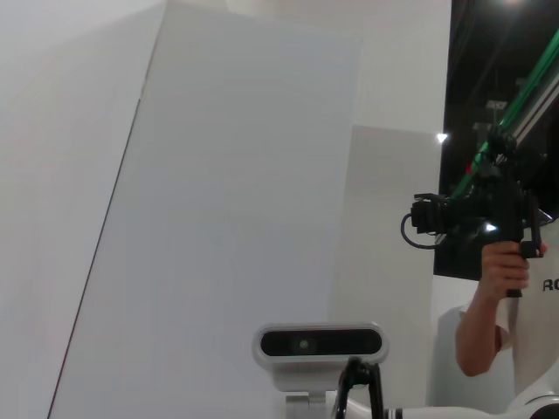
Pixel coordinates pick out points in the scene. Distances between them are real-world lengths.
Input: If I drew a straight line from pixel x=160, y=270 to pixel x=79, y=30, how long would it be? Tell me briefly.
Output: About 37.8 cm, straight-line.
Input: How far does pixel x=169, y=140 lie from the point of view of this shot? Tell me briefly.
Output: Roughly 93.0 cm from the viewpoint.
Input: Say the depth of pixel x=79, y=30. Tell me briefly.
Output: Somewhere near 72.1 cm.
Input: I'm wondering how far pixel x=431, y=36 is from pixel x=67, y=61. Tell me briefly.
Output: ~173.0 cm
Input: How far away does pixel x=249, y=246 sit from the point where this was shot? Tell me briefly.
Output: Estimated at 88.3 cm.
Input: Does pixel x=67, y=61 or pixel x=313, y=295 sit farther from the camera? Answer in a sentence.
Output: I'd go with pixel x=313, y=295.
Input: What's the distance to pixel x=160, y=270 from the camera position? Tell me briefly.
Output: Estimated at 86.9 cm.
